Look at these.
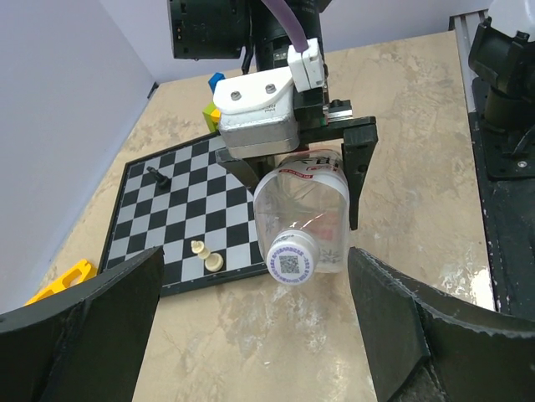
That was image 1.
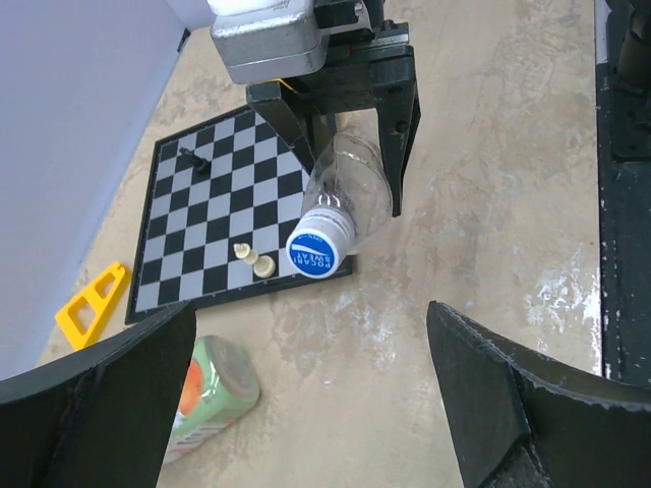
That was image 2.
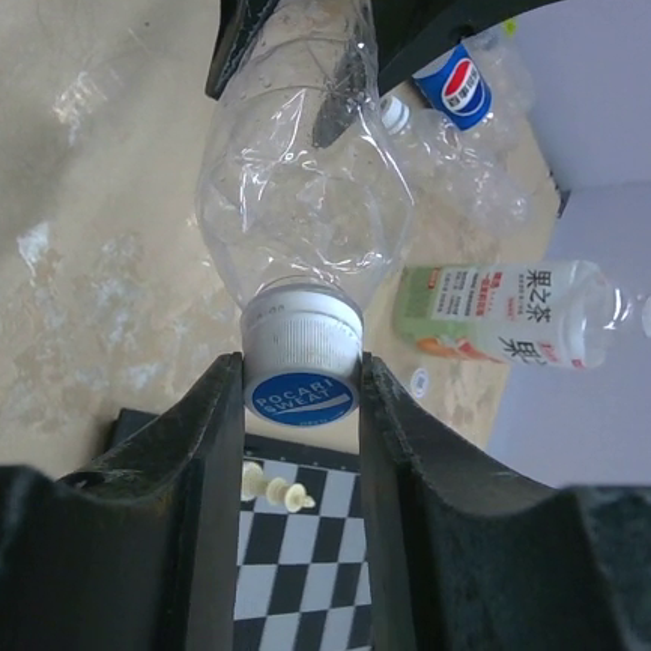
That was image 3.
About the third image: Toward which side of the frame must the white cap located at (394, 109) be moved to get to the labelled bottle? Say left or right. Right.
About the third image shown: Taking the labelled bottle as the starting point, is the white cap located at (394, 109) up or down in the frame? Up.
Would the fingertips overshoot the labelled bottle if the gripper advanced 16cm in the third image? No.
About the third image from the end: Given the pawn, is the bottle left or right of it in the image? Right.
